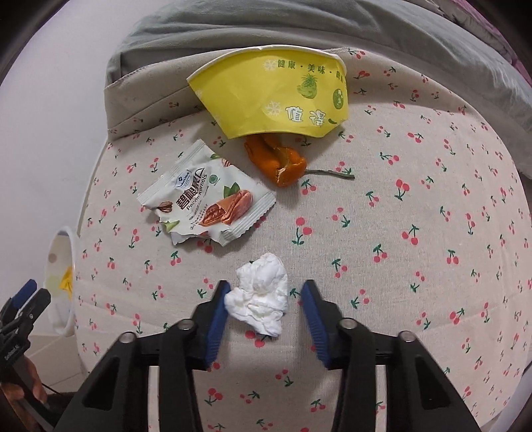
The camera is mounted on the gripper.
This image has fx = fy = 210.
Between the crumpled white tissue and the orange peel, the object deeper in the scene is the orange peel.
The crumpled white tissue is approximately 3 cm in width.
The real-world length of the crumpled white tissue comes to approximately 4 cm.
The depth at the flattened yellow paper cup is 11 cm.
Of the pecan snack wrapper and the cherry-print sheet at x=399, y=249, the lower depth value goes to the cherry-print sheet.
